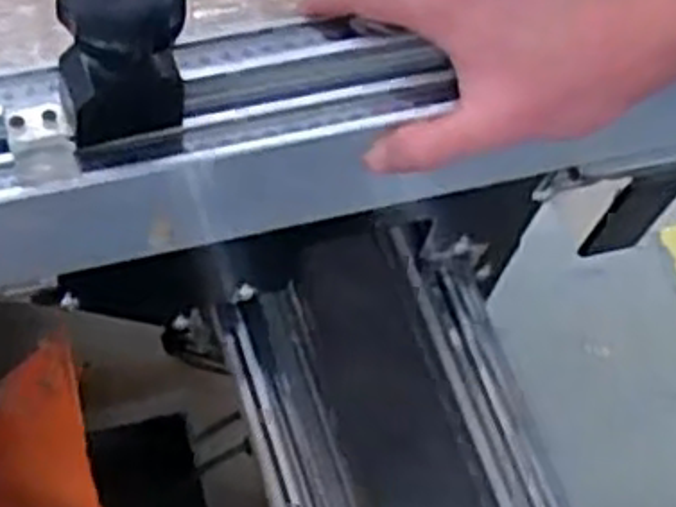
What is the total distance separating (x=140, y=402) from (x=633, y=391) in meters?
0.596

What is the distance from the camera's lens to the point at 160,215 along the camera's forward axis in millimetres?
483

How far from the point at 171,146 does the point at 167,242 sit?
0.059 meters

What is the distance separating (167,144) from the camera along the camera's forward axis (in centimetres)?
46.1

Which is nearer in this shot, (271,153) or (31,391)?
(271,153)

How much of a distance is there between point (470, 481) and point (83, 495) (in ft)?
0.684

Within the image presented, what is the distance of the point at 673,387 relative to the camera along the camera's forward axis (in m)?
1.389

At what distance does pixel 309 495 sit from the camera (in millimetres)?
581

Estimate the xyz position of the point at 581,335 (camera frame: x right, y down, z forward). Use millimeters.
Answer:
(287, 100, 1356)

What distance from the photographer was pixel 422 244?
0.625 meters

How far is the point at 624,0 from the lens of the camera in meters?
0.469

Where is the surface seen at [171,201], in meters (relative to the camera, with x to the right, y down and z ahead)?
(-0.073, -0.023, 0.474)

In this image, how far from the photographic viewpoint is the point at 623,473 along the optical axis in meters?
1.347

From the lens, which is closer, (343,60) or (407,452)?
(343,60)

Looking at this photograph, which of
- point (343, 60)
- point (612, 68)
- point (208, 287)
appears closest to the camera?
point (612, 68)

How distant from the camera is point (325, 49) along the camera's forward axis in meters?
0.508

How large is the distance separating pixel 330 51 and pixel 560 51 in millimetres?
103

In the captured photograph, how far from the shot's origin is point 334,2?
51.2 centimetres

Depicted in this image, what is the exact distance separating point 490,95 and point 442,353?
0.660ft

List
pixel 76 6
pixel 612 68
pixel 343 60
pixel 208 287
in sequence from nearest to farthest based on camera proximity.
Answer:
pixel 76 6 → pixel 612 68 → pixel 343 60 → pixel 208 287

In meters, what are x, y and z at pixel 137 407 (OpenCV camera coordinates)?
(-0.225, 0.173, 1.203)

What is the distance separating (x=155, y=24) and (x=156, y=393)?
82.9 centimetres

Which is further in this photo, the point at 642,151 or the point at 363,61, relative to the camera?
the point at 642,151
